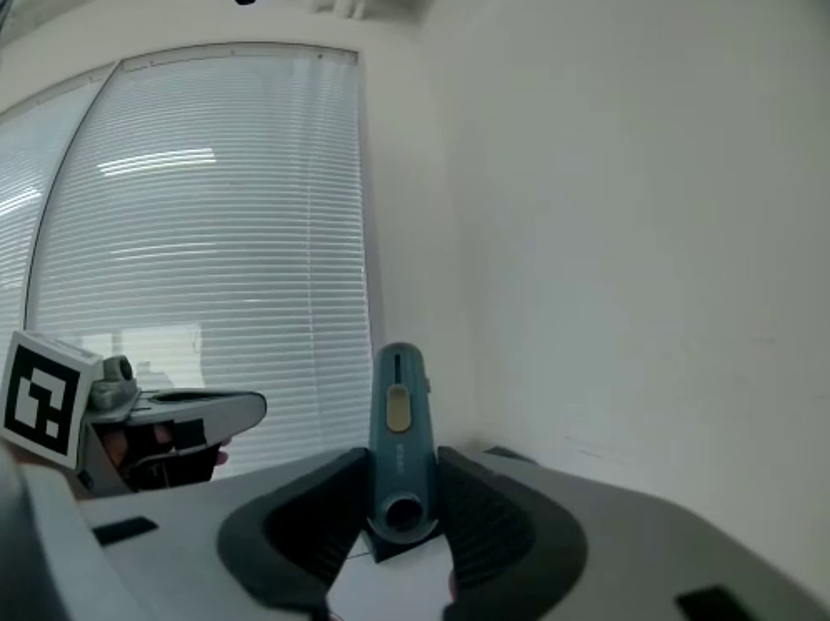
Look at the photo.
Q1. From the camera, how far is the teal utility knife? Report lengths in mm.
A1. Around 105 mm

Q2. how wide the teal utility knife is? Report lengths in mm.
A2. Around 29 mm

